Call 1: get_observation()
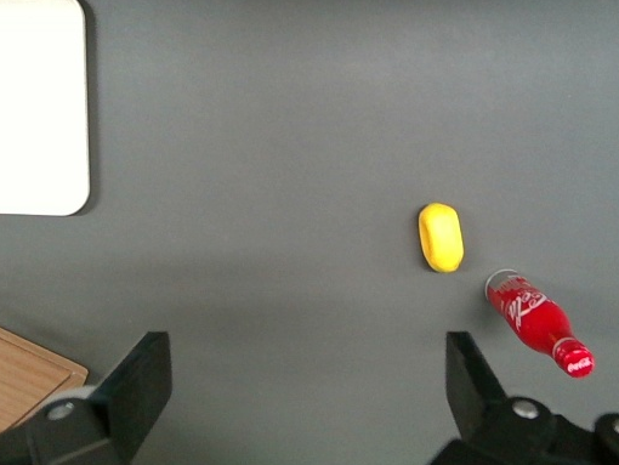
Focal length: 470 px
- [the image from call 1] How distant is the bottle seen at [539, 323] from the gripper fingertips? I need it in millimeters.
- about 365 mm
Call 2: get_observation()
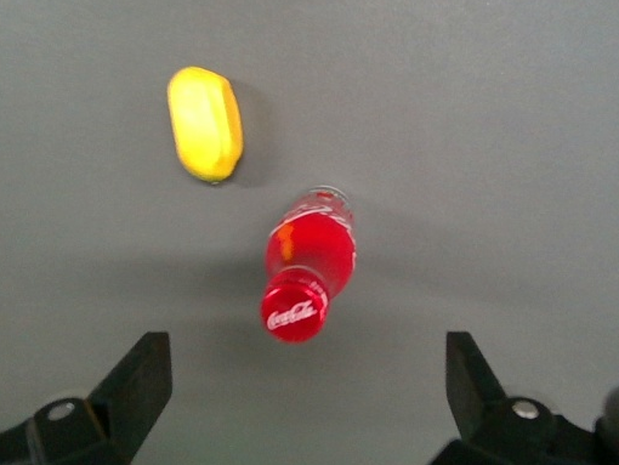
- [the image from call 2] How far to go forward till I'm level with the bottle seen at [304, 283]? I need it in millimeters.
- about 30 mm
